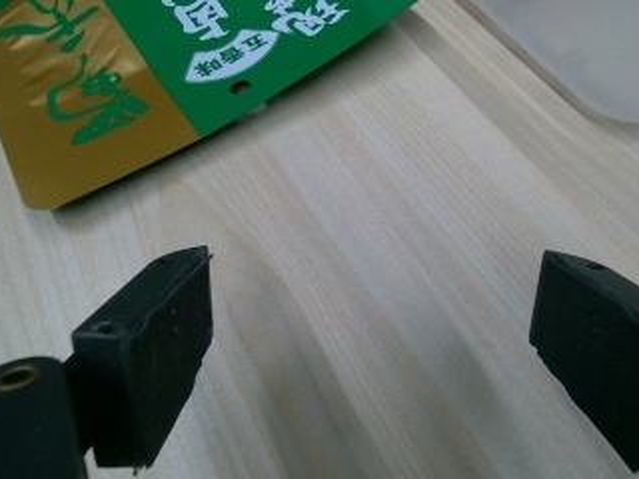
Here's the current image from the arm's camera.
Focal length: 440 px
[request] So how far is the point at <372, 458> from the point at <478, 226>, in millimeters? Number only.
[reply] 77
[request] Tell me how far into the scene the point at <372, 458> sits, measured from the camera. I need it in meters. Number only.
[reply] 0.112
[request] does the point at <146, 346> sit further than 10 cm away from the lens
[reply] No
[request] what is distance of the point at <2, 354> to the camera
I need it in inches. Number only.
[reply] 5.0
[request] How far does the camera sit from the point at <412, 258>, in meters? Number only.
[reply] 0.136
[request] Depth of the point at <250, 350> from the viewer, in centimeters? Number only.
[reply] 12.5
